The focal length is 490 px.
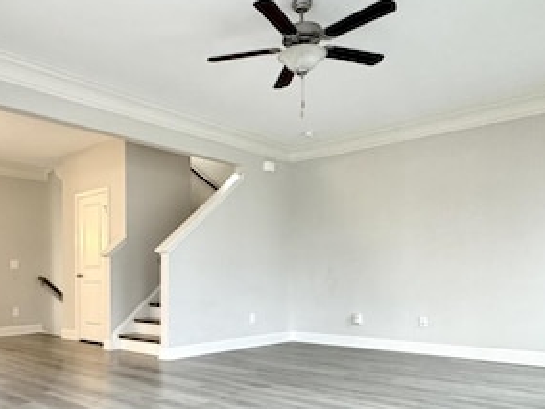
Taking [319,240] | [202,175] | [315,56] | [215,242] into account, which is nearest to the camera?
[315,56]

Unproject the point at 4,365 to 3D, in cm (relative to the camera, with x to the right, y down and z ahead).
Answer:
(-282, 169, 457)

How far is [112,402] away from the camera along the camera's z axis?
3321 mm

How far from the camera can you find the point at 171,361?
5088 millimetres

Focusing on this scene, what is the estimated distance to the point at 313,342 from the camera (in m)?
6.95

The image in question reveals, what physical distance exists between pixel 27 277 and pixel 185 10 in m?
5.72

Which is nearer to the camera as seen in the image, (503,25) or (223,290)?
(503,25)

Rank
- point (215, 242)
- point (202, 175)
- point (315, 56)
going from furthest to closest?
point (202, 175), point (215, 242), point (315, 56)

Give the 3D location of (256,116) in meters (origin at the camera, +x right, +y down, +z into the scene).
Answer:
(-0.26, -0.97, 6.01)

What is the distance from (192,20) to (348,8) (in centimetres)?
107

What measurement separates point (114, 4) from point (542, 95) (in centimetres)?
441

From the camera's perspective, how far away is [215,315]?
19.5 ft

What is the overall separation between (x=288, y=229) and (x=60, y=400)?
4567 millimetres

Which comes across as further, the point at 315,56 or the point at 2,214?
the point at 2,214

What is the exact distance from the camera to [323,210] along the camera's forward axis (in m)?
7.20

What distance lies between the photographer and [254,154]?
693cm

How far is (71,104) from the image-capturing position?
14.9 ft

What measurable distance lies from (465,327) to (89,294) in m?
4.79

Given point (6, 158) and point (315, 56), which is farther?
point (6, 158)

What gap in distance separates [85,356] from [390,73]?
435 cm

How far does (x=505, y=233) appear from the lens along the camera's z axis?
233 inches

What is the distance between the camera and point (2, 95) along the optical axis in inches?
156

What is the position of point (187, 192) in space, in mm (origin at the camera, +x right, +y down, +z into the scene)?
(-1312, -136, 7254)
